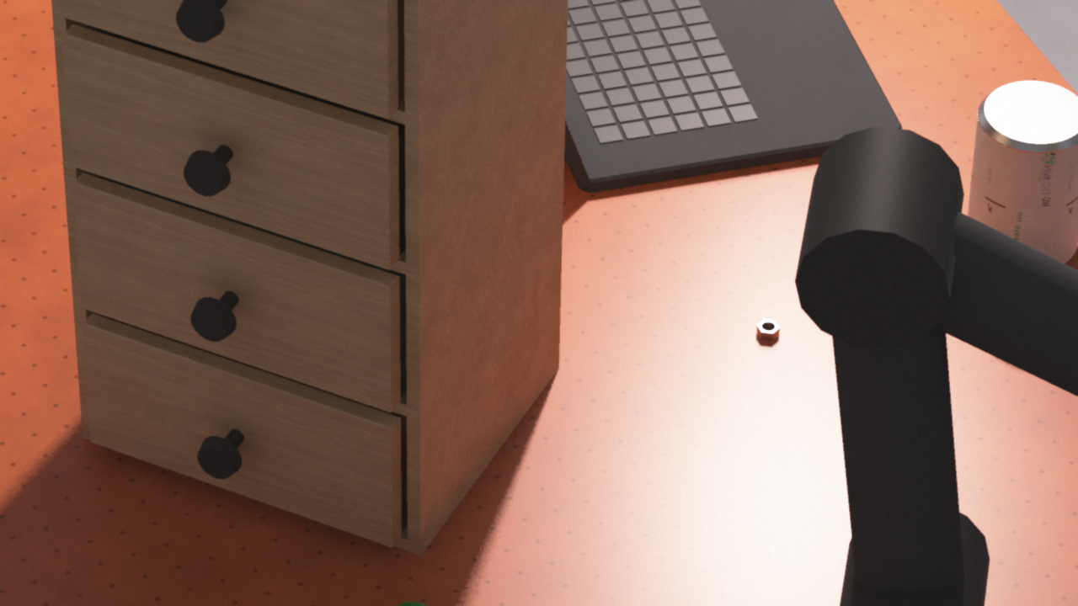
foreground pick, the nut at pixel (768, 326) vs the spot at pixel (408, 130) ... The spot at pixel (408, 130).
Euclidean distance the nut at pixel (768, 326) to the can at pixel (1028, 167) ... 0.20 m.
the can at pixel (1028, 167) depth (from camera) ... 2.78 m.
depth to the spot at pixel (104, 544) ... 2.63 m.
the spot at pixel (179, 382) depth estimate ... 2.61 m.
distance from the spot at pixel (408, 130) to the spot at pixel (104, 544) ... 0.37 m.
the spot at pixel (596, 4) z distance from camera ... 3.04 m.
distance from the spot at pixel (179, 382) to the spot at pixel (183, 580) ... 0.12 m.
